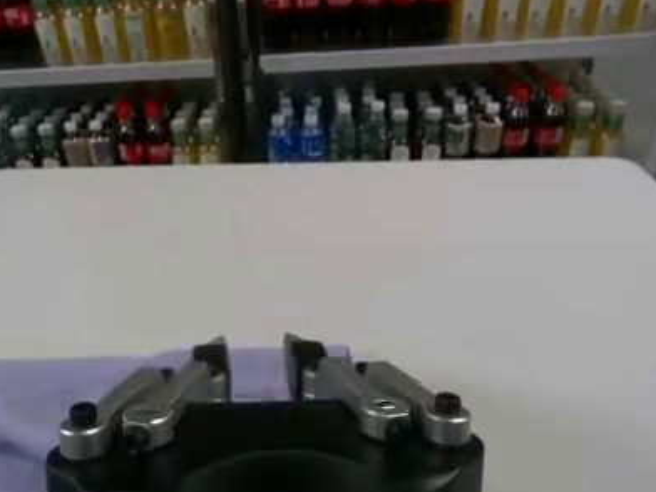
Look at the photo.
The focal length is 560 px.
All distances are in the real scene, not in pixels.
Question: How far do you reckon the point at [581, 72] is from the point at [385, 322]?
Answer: 147.5 centimetres.

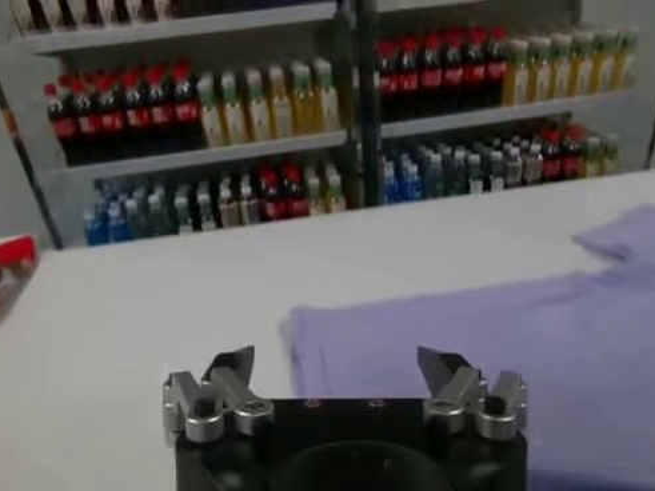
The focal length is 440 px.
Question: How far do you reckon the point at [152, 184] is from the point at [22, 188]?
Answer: 82.3 centimetres.

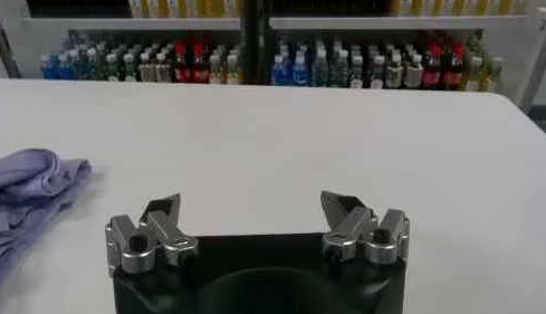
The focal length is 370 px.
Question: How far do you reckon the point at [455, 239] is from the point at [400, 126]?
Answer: 20.7 centimetres.

